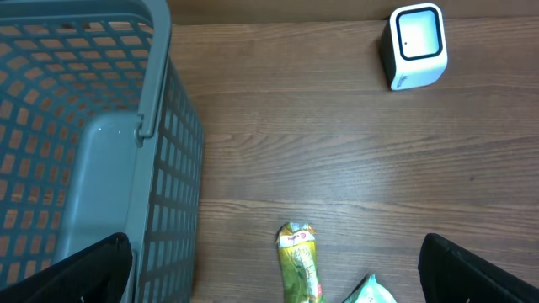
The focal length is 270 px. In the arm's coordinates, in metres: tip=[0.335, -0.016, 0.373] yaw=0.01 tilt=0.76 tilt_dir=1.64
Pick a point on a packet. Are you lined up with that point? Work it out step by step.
Packet: pixel (296, 247)
Going straight down, the gripper lands at: (281, 240)
Gap right in the image ≈ 0.024 m
Gap up in the image ≈ -0.009 m
Image right, in the arm's axes = (cos(yaw), sin(yaw)) = (cos(0.01), sin(0.01)) = (1.000, 0.010)
Image up, in the arm's axes = (-sin(yaw), cos(yaw)) = (-0.010, 1.000)
Move = gap right * image right + gap up * image up = 0.024 * (1.000, 0.010) + (-0.009) * (-0.010, 1.000) = (0.024, -0.009) m
New position = tip + move = (0.335, -0.016) + (0.024, -0.009) = (0.359, -0.025) m
Distance to move = sqrt(0.024^2 + (-0.009)^2) = 0.026 m
Lined up (within 0.02 m)? 0.026 >= 0.02, so no
